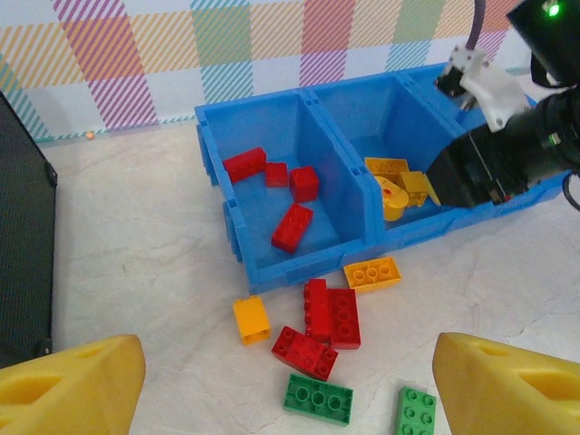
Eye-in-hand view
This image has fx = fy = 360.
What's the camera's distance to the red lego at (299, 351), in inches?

14.5in

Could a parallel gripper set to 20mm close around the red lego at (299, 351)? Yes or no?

No

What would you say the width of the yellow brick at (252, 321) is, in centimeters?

3.1cm

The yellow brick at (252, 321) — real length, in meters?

0.047m

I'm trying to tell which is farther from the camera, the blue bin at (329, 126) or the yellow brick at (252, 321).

The blue bin

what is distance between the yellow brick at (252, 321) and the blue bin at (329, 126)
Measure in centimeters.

25.1cm

